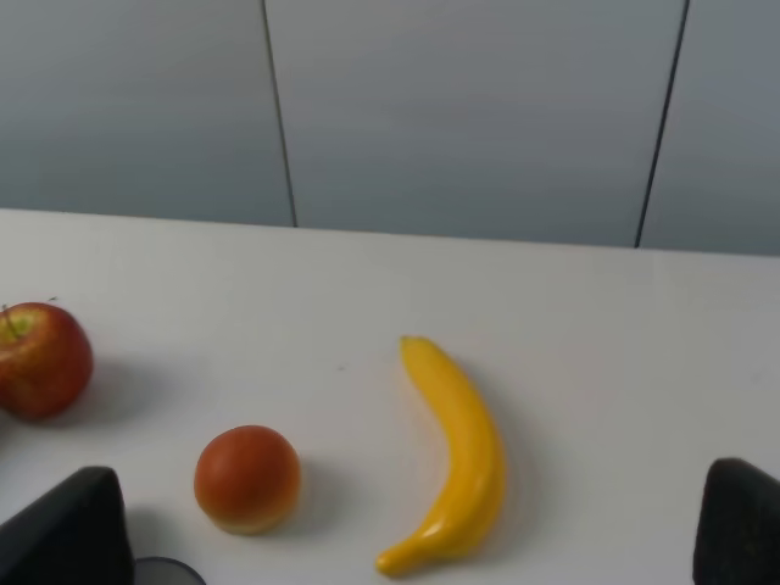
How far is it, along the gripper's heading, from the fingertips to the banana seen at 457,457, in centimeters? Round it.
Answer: 30 cm forward.
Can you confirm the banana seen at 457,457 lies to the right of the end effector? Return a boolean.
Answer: true
